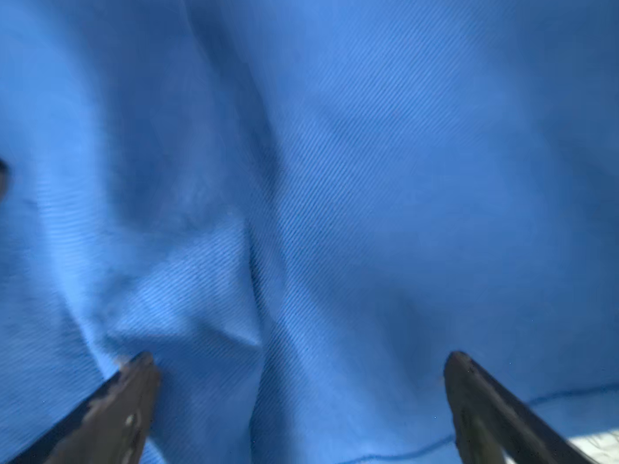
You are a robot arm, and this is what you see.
Query: In this wrist-cam shot, is the cloth at (353, 155) right of the fingers?
Result: Yes
Query: How far forward must the end effector still travel before its fingertips draw level with the cloth at (353, 155) in centimetres?
Result: Approx. 3.8 centimetres
